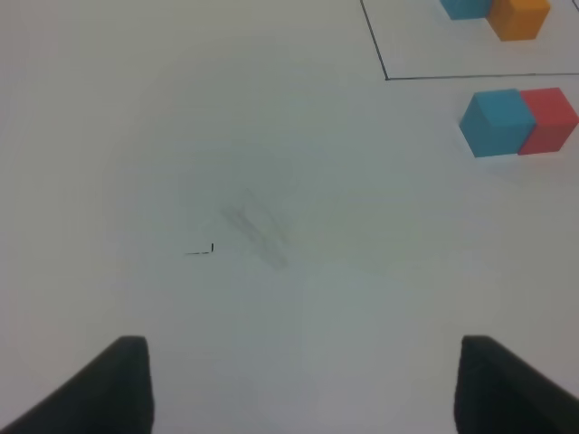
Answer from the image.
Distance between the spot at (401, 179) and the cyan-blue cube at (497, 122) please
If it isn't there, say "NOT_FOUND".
9cm
